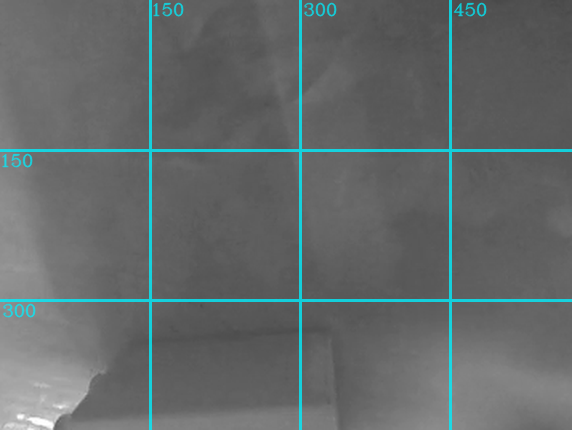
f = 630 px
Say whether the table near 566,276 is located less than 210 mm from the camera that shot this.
Yes.
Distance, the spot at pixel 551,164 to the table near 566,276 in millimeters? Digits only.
20
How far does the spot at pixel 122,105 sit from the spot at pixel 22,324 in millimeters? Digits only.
46
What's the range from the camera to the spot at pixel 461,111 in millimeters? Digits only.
108
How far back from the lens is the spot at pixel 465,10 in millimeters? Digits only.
105
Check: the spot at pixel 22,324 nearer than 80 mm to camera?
No.
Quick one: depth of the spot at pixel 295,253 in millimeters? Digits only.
112
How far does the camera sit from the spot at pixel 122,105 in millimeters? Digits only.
110
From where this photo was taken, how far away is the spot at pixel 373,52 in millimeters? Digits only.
107
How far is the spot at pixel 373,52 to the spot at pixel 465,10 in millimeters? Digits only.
16
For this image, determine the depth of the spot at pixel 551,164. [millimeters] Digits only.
108
